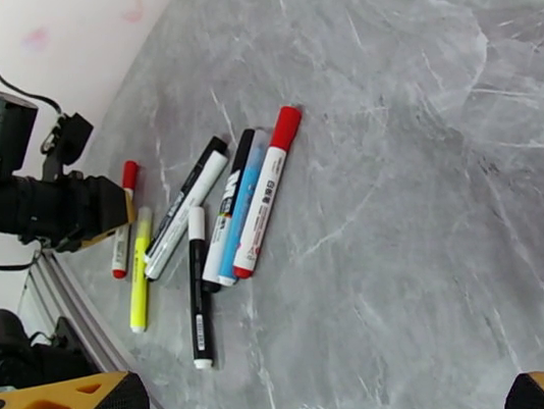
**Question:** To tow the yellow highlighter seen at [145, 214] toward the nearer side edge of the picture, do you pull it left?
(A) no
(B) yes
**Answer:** B

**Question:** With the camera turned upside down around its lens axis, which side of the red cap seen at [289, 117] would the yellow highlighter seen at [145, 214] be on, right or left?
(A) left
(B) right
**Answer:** B

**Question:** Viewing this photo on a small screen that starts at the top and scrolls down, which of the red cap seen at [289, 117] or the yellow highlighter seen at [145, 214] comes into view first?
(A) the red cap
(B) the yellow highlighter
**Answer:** A

